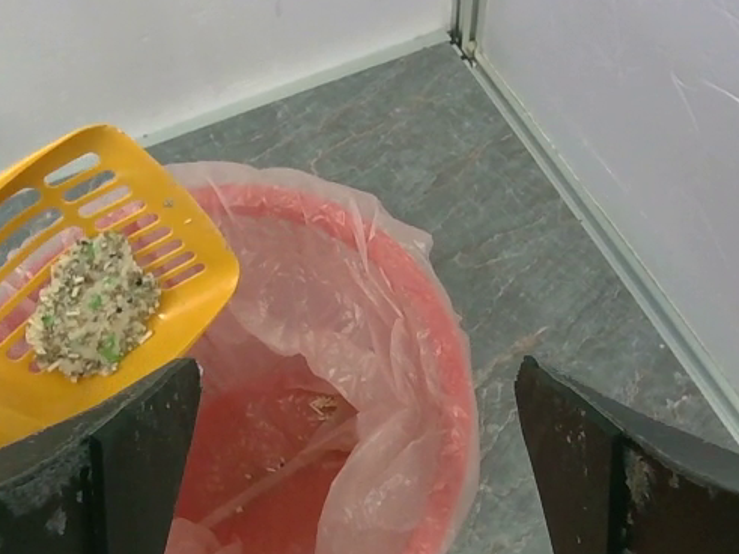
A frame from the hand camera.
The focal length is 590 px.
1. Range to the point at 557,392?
122 millimeters
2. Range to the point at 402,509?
240 millimeters
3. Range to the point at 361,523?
247 millimeters
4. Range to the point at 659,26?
448 millimeters
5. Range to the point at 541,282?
532 millimeters
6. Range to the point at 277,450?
463 millimeters
